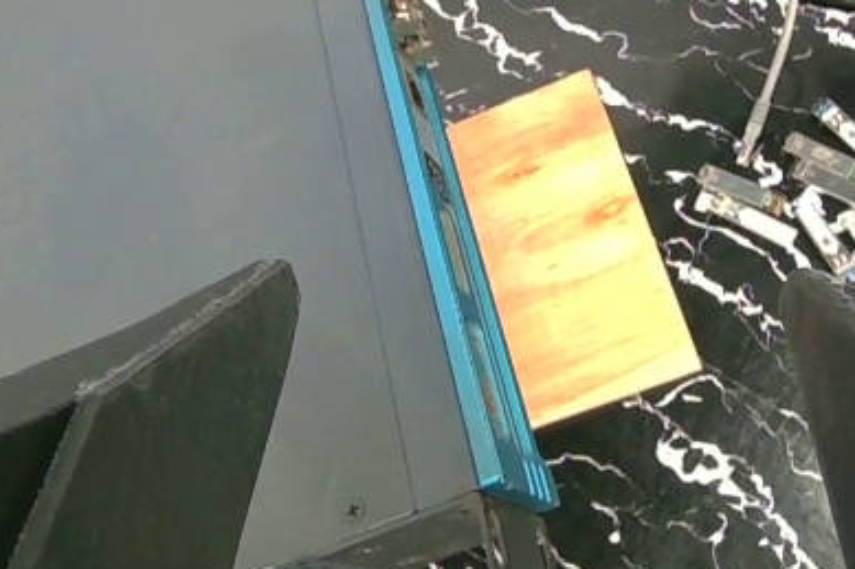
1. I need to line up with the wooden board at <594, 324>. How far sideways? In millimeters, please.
28 mm right
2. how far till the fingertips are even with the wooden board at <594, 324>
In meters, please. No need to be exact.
0.20 m
